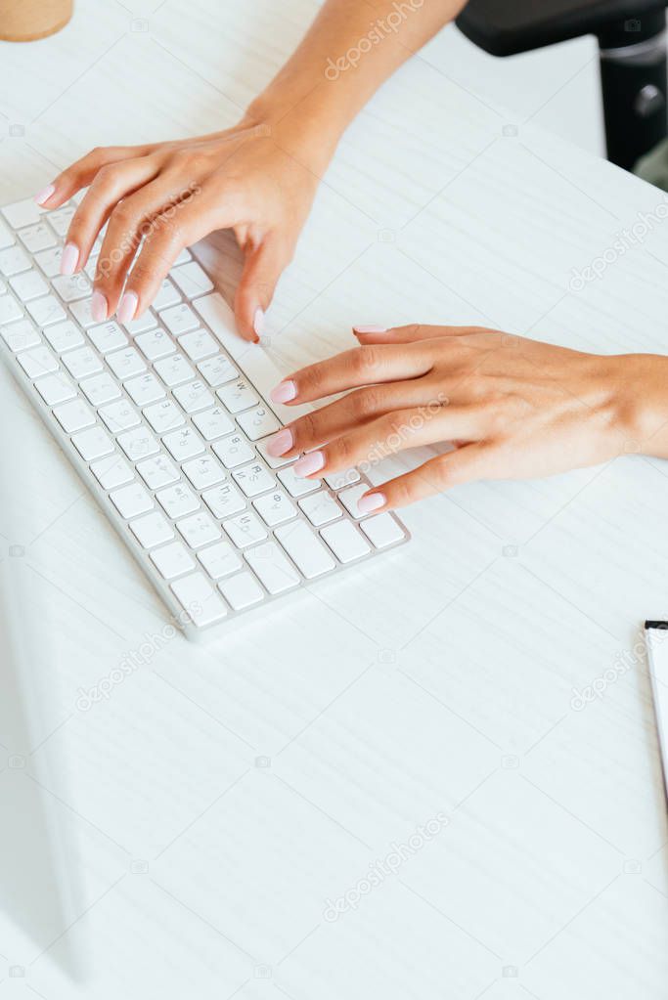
The span of the keyboard key at <305, 549> along its longest direction is 3 centimeters.
By my estimate, the spacebar at <245, 353> is 89 centimeters from the camera.
The depth at the keyboard key at <305, 549> is 81 centimeters.
The distance of the spacebar at <245, 353> from the keyboard key at <305, 549> is about 12 centimeters.
